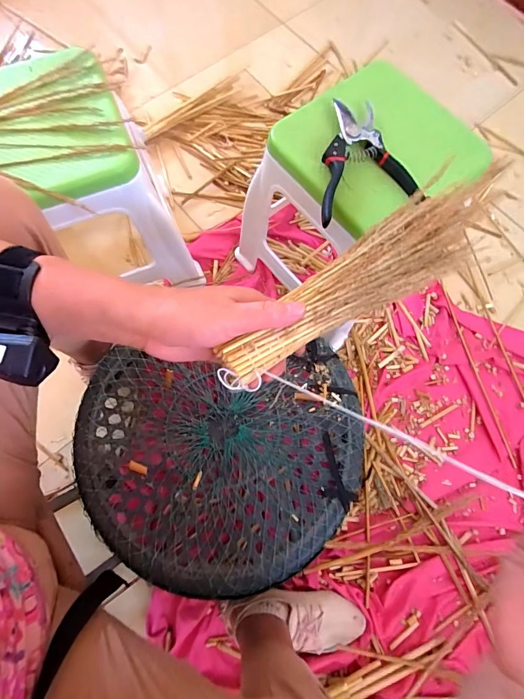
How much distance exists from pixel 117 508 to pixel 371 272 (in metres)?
0.389

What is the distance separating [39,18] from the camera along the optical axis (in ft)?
3.342

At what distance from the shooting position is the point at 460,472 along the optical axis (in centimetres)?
68.0

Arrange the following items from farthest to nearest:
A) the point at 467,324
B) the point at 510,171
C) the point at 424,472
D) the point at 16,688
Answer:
the point at 510,171, the point at 467,324, the point at 424,472, the point at 16,688

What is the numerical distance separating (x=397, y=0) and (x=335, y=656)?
1.586 meters

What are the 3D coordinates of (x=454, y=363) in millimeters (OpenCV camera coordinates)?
(402, 29, 740)

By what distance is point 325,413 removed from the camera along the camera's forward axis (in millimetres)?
484

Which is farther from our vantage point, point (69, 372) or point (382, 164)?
point (69, 372)

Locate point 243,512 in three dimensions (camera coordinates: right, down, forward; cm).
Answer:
(-2.3, 20.2, 44.1)

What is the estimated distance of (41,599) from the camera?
33.0cm

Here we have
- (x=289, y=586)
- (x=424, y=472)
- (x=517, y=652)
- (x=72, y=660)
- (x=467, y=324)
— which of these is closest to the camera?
(x=517, y=652)

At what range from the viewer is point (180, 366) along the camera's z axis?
49.1 centimetres

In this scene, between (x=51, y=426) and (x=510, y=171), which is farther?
(x=510, y=171)

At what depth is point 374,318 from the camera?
2.451 feet

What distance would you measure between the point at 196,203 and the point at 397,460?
70.6 centimetres

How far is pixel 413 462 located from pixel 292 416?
0.344m

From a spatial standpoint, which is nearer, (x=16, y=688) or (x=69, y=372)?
(x=16, y=688)

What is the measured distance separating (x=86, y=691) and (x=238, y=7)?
55.10 inches

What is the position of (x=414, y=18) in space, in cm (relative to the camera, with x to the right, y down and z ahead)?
(43.8, -95.0, 101.8)

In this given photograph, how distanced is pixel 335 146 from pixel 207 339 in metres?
0.353

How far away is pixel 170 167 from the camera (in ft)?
2.800

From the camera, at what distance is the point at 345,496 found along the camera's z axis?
17.68 inches

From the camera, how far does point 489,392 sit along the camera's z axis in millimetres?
735
